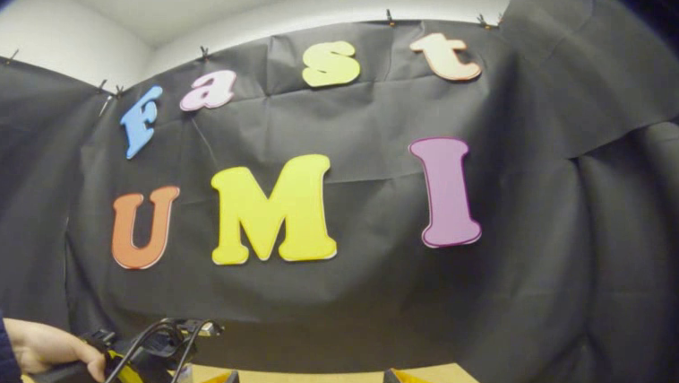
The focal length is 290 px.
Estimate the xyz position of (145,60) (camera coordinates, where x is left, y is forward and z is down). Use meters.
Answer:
(1.146, 1.330, -1.024)

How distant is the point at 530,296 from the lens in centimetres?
55.8

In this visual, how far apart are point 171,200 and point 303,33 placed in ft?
2.862

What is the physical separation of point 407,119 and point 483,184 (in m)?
0.283

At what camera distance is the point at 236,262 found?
0.713 metres

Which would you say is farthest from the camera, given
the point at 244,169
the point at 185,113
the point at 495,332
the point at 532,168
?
the point at 185,113

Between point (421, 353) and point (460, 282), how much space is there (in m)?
0.228

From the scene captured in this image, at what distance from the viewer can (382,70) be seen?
866 millimetres

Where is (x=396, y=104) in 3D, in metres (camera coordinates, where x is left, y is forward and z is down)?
(-0.167, 0.804, -0.294)

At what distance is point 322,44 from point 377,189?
2.240 feet

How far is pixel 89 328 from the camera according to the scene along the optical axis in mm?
672

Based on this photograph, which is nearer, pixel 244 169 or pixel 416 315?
pixel 416 315

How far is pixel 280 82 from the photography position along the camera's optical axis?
36.48 inches

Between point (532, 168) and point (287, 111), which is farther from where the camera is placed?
point (287, 111)

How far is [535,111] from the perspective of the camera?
2.248ft

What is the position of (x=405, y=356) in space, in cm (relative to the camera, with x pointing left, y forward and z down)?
(-17.9, 60.1, 45.7)

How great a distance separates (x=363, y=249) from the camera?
0.669 metres

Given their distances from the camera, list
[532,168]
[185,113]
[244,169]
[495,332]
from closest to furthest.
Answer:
[495,332] → [532,168] → [244,169] → [185,113]

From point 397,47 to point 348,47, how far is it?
0.170 metres

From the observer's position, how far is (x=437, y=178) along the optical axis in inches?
26.86

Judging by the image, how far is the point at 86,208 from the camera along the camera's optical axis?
0.860 meters

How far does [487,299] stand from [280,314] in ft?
1.713
